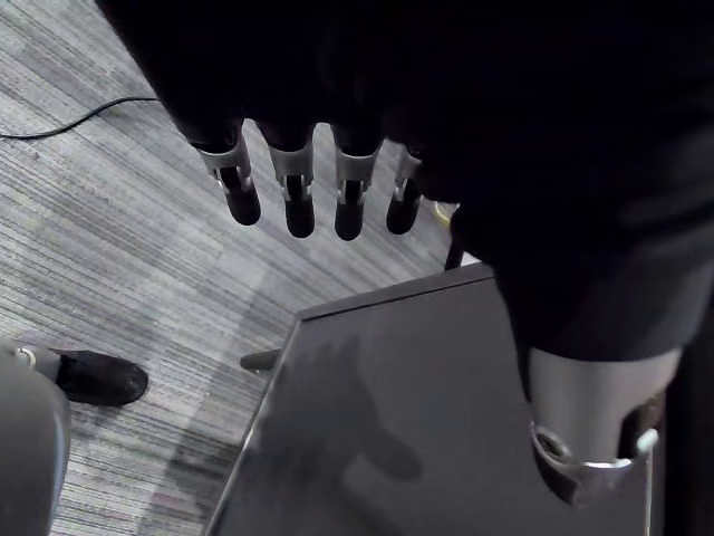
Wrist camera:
> Let me know the depth of the spot at pixel (541,495).
5.8 inches
> From the camera, how far is the spot at pixel (221,317)?
24.3 inches
> How far into the scene is the spot at pixel (613,438), counting from the camera?
2.6 inches
> Please verify whether the lens is less than 1.1 inches from the spot at pixel (330,93).
No
